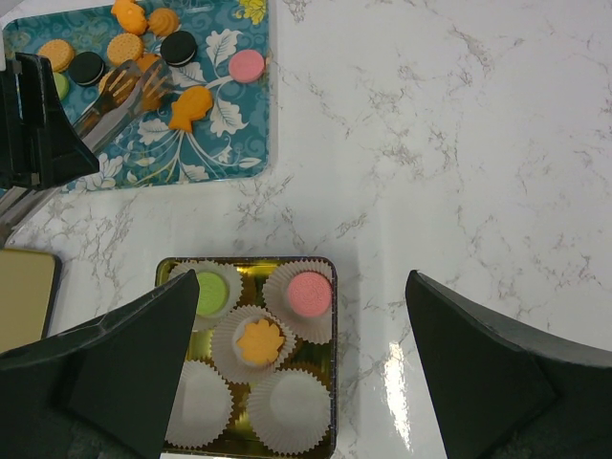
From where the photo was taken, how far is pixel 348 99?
0.430m

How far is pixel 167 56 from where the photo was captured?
1.519ft

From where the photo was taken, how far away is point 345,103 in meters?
0.430

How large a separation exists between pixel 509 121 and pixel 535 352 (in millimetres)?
397

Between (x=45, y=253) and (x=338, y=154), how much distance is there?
35.2cm

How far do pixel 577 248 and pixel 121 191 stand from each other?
49.2 cm

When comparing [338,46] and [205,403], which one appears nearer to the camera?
[205,403]

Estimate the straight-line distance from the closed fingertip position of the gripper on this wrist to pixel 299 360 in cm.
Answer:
22.2

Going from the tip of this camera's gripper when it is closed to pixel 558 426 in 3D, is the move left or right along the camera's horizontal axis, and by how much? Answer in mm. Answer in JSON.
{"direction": "right", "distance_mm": 44}

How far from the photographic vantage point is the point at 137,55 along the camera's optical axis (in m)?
0.472

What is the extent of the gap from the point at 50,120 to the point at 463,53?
1.386ft

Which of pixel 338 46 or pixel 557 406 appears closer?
pixel 557 406

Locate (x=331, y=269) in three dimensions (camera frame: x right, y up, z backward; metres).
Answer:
(0.026, -0.036, -0.353)

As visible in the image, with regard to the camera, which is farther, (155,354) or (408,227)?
(408,227)

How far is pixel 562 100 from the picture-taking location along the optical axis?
0.397m

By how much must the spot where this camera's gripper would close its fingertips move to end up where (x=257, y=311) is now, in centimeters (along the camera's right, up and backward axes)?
(-4.3, -5.6, -20.9)

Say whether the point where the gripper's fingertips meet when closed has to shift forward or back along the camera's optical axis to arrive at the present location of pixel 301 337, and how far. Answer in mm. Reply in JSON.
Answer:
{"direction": "forward", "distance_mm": 194}

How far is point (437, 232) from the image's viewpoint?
381 millimetres

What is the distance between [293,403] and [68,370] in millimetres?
294

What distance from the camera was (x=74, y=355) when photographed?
0.236 ft

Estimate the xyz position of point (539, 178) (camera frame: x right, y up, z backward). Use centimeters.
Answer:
(24.2, 5.4, -38.0)

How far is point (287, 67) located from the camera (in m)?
0.452

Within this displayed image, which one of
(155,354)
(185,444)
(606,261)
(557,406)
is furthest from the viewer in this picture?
(606,261)

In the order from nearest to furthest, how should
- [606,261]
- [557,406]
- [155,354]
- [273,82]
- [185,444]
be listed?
[557,406] → [155,354] → [185,444] → [606,261] → [273,82]

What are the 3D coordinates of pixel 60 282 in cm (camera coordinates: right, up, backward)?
(-27.9, -6.0, -42.4)

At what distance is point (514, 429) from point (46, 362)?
9.0cm

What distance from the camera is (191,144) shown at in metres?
0.439
